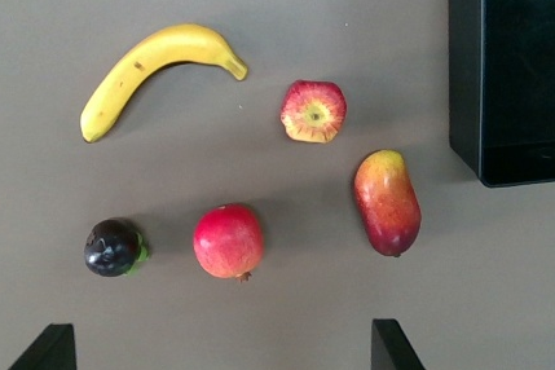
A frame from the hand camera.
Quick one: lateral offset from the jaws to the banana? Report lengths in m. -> 0.071 meters to the left
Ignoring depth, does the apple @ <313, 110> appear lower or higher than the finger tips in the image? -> higher
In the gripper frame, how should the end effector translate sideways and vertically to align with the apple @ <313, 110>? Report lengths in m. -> 0.064 meters to the right, 0.064 meters up
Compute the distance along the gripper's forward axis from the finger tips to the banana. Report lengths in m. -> 0.354 meters
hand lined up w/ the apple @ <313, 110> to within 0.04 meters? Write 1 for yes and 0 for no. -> 0
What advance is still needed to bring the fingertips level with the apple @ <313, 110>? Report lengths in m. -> 0.341 meters
